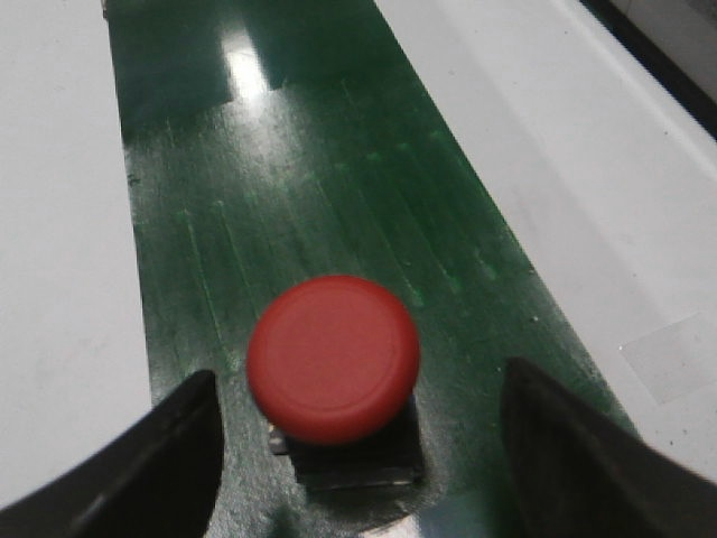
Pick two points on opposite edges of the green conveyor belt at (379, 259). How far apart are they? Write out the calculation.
Physical size: about 14.8 cm
Edges: (143, 288), (517, 243)
Size in pixels = sqrt((517 - 143)^2 + (288 - 243)^2) = 377 px
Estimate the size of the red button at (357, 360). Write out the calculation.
Physical size: about 3.4 cm
Edges: (248, 360), (418, 360)
Size in pixels = 418 - 248 = 170 px
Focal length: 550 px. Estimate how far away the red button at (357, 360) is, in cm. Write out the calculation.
Depth = focal length * physical size / size in pixels = 550 * 3.4 / 170 = 11.0 cm
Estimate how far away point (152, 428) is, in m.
0.088
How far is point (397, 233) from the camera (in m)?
0.223
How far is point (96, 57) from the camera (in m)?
0.418
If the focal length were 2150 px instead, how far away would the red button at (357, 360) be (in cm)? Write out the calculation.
Depth = focal length * physical size / size in pixels = 2150 * 3.4 / 170 = 43.0 cm
